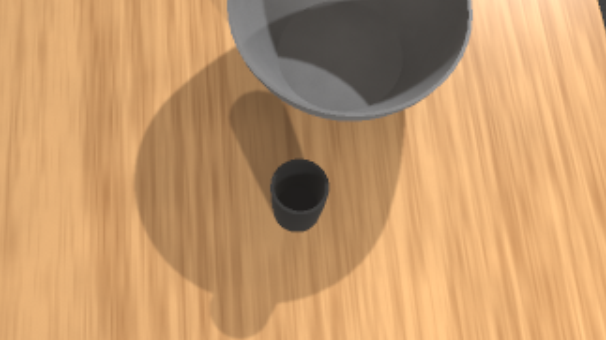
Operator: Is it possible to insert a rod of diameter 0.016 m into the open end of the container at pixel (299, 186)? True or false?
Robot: True.
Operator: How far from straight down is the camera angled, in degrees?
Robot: 21°.
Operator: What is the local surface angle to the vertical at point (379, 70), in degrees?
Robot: 90°.
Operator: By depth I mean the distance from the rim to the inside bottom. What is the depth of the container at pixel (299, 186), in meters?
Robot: 0.041 m.
